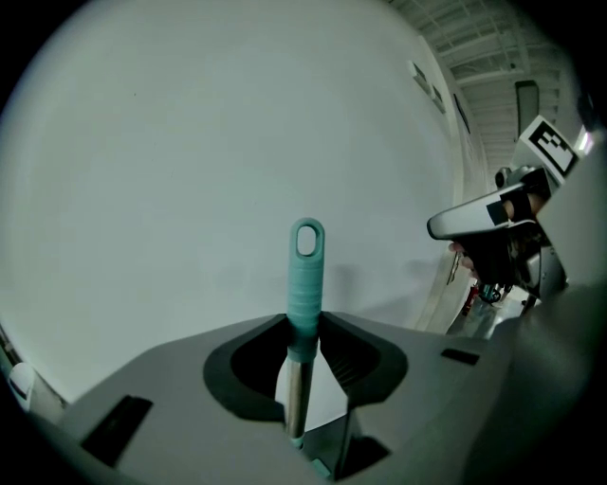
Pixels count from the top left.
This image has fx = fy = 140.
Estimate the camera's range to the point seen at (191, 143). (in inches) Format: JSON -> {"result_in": 3.8}
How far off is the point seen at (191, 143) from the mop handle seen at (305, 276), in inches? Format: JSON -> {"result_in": 6.2}
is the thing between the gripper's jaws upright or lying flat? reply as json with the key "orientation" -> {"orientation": "upright"}
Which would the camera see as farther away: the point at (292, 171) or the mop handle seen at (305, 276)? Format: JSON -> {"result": "point at (292, 171)"}
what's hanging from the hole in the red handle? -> the handle is teal, and nothing's hanging from its hole
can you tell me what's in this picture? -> a fisheye view of a gripper's dark jaws around a teal-handled pole with a metal shaft, facing a big pale surface, with another device carrying a black and white marker off to the right.
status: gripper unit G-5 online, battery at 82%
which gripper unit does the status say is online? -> G-5
